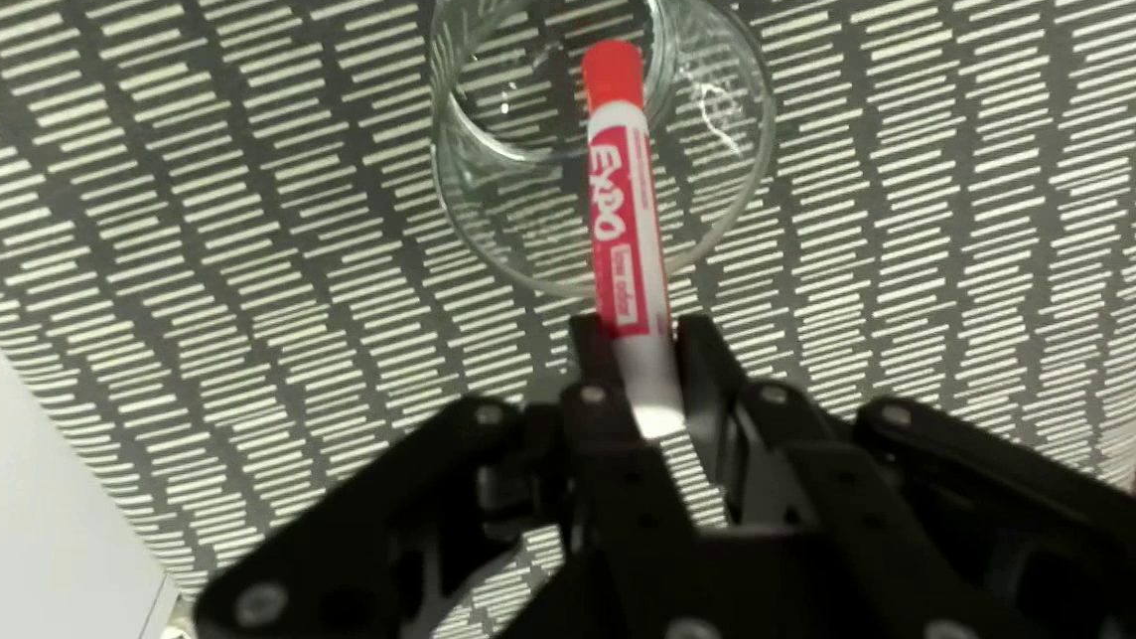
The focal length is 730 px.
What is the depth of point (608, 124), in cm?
19.8
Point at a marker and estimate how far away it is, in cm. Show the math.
Position in the image: (631, 279)
Edges: (591, 243), (659, 235)
Span in the image = sqrt((659 - 591)^2 + (243 - 235)^2) = 68 px
Real span: about 1.7 cm
Depth = focal length * real span / span in the image = 730 * 1.7 / 68 = 18.2 cm
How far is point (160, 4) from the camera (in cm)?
22.4
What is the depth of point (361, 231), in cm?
26.5
